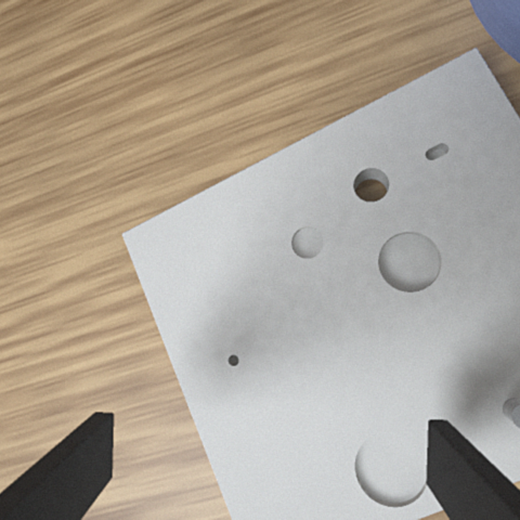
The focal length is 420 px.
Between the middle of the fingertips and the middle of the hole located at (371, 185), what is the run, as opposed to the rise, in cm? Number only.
9
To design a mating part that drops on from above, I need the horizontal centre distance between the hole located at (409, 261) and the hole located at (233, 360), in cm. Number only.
8
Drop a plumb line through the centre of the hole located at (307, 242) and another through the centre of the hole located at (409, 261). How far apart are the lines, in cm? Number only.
4
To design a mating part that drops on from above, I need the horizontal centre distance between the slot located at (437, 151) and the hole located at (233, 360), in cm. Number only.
11
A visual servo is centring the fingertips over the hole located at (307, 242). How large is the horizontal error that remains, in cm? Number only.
7
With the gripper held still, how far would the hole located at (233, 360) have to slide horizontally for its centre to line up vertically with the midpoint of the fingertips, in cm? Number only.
3
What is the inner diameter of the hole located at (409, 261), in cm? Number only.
2
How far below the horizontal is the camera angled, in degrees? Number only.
74
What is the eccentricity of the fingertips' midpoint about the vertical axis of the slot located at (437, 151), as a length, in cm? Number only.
11
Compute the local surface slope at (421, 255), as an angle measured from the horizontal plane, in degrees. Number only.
0
